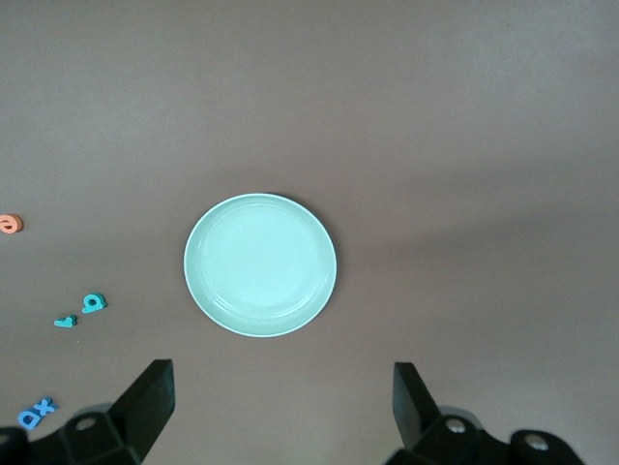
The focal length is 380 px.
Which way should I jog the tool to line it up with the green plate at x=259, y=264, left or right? left
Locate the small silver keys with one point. no small silver keys in this image
